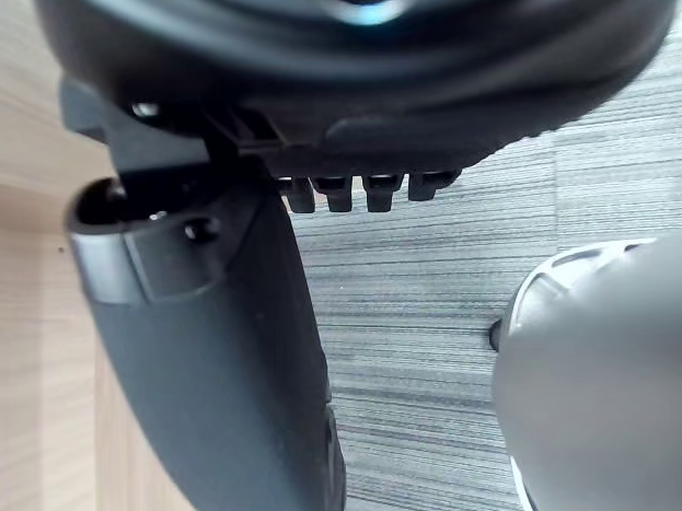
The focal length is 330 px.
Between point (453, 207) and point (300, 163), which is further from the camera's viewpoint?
point (453, 207)

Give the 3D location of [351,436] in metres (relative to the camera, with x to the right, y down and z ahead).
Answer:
(0.021, 0.337, 0.613)

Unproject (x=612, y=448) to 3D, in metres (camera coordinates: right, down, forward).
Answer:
(0.103, 0.073, 0.122)

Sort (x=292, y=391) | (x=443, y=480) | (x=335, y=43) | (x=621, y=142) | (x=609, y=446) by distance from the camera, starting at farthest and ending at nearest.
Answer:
(x=443, y=480) > (x=621, y=142) > (x=609, y=446) > (x=292, y=391) > (x=335, y=43)

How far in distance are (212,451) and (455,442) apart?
60.1 cm

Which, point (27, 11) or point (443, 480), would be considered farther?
point (443, 480)

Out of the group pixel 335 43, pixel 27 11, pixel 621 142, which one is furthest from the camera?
pixel 621 142

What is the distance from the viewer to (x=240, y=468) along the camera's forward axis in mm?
61

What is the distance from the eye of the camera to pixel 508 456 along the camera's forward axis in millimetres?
516

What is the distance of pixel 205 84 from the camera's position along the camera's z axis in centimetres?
4.4

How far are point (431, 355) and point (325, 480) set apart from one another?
1.732ft

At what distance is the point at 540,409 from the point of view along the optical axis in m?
0.156

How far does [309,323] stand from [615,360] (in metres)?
0.136

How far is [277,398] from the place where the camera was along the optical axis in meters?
0.062

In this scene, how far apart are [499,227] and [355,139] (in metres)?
0.554

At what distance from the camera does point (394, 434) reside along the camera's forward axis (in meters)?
0.584

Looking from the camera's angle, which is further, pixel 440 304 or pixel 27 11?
pixel 440 304

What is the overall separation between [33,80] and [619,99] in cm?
69.9

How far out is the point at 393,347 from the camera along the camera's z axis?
1.954 feet

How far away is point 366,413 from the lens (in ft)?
1.987

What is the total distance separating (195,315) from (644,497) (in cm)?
15.6

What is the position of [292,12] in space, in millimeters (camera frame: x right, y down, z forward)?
(-5, -27, 37)

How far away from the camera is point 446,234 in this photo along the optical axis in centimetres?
57.5
